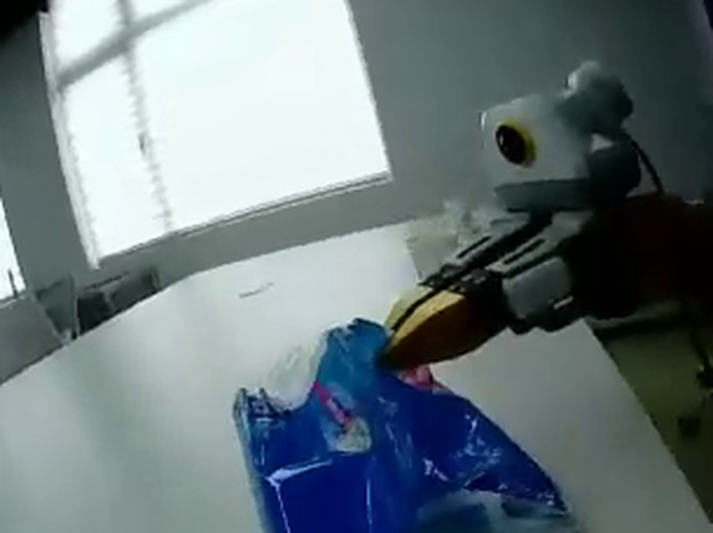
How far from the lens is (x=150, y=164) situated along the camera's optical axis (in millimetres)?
2402

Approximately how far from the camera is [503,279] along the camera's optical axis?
8.56 inches

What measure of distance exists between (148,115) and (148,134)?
0.327 ft

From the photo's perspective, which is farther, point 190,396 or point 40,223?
point 40,223

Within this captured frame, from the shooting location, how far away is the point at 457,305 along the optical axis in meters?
0.213

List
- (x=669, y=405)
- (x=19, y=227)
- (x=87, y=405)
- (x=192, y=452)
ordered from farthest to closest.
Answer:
(x=19, y=227) → (x=669, y=405) → (x=87, y=405) → (x=192, y=452)

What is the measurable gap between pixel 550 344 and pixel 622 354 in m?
1.799

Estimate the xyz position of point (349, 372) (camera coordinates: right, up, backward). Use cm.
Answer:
(-0.3, -4.1, -19.1)

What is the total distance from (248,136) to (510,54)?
1.233m

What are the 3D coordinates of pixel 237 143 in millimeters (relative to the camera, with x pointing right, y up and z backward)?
(-574, 593, -2286)

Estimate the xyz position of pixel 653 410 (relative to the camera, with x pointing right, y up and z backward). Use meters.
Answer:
(1.020, -0.476, -1.434)

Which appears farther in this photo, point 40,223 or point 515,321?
point 40,223

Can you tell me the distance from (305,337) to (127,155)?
225.1cm

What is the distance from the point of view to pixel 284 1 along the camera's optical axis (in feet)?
6.875

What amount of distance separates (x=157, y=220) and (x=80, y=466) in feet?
7.333

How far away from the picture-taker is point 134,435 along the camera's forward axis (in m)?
0.453

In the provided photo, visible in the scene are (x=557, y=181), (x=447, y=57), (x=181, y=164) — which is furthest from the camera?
(x=181, y=164)

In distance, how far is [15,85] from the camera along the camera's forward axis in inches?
95.26

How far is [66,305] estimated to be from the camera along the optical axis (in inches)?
72.86

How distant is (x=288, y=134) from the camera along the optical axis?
7.303 ft

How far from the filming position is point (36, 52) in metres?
2.339

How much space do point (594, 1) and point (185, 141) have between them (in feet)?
6.604

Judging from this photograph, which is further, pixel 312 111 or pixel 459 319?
pixel 312 111
